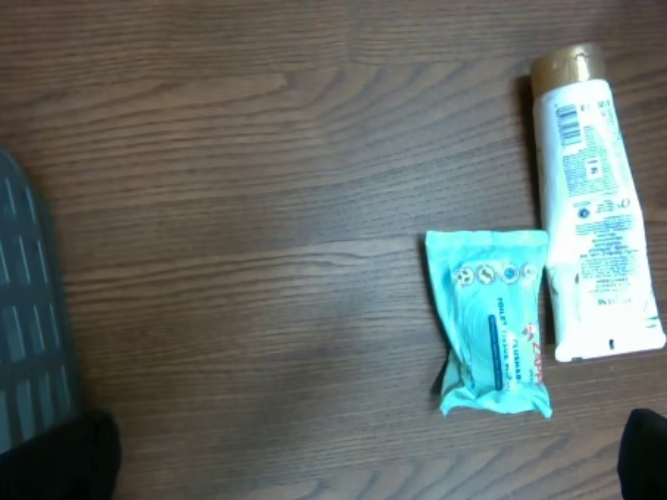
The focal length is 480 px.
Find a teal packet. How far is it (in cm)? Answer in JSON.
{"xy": [485, 263], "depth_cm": 32.4}
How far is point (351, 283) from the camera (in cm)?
33.6
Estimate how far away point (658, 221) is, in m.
0.365
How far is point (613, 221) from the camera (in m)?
0.314
